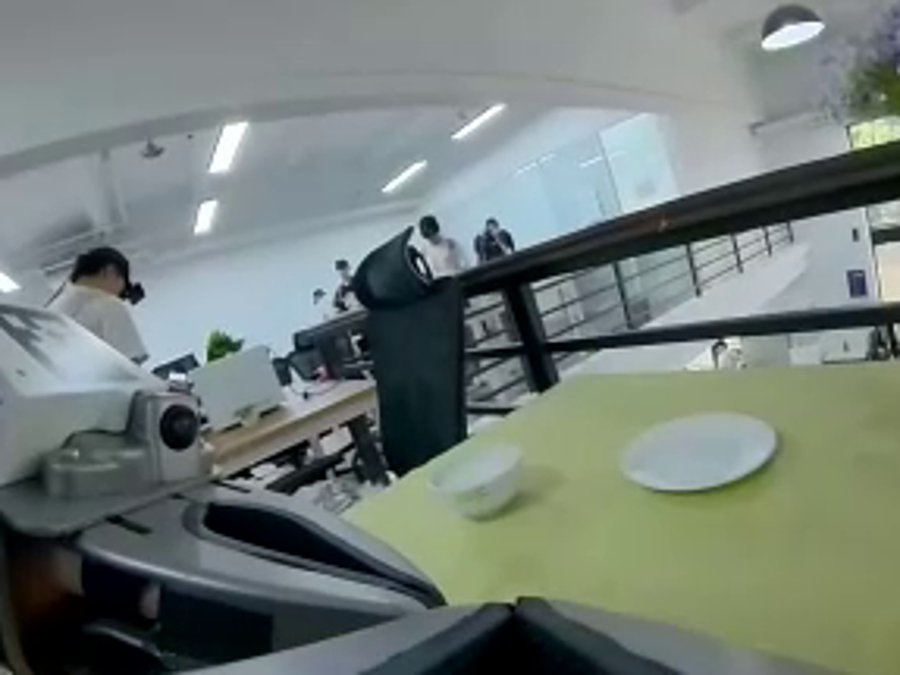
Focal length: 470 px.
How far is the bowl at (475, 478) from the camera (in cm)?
47.5
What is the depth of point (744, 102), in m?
4.860
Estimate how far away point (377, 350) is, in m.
1.300
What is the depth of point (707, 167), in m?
4.819
